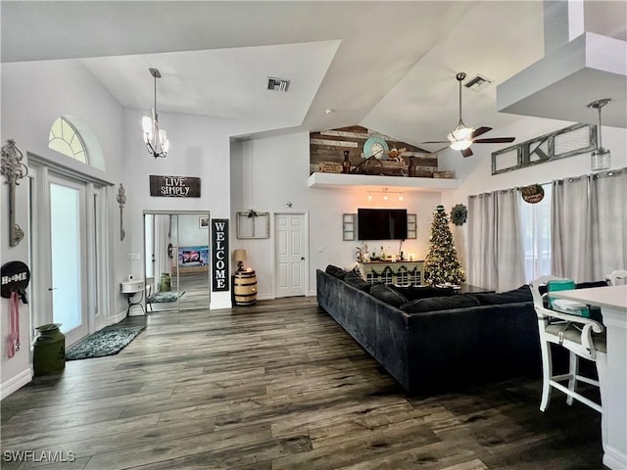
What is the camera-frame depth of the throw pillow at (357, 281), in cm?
377.7
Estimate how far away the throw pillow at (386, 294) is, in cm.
287.9
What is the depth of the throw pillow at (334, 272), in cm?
465.6
